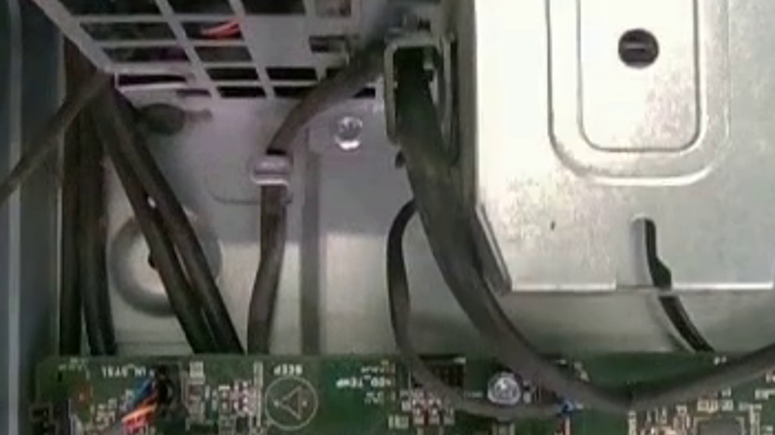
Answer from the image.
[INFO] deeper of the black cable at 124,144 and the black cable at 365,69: The black cable at 124,144
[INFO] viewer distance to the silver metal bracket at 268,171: 0.22 metres
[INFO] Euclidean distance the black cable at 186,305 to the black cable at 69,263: 0.03 metres
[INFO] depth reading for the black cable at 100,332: 0.22 metres
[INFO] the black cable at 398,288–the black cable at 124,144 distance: 0.07 metres
